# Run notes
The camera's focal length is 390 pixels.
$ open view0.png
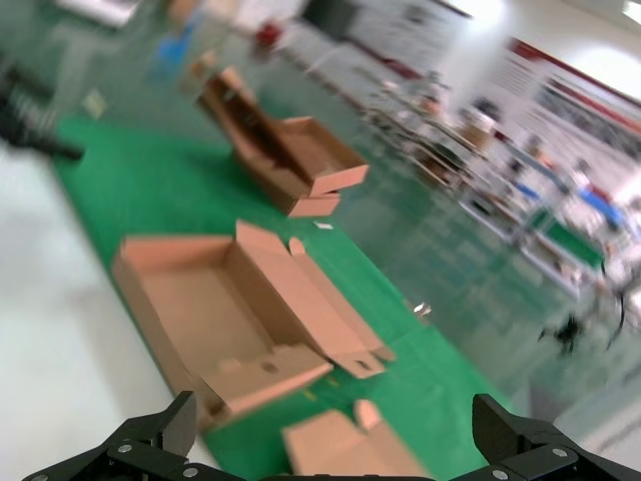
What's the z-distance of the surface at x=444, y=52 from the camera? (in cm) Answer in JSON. {"value_cm": 476.5}
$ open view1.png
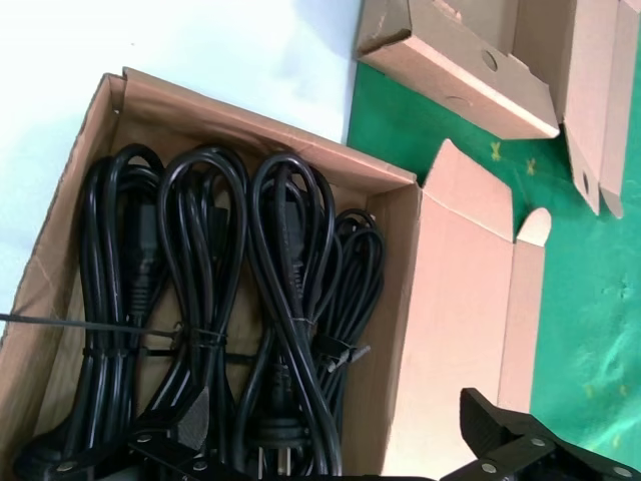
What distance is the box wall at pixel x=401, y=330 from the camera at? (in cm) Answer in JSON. {"value_cm": 25.2}
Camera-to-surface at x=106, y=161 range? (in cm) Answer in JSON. {"value_cm": 18.6}
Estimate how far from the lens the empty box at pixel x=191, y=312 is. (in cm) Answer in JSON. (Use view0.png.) {"value_cm": 53.0}
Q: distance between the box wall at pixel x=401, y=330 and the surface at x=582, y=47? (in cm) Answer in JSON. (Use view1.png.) {"value_cm": 33.7}
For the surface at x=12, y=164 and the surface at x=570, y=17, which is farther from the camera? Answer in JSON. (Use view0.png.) {"value": "surface at x=570, y=17"}
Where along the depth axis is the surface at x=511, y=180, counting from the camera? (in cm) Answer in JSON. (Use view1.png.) {"value_cm": 36.4}
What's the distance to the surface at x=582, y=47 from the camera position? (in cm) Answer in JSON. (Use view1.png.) {"value_cm": 37.3}
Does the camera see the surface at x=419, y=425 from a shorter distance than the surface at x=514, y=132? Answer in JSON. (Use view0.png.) {"value": true}
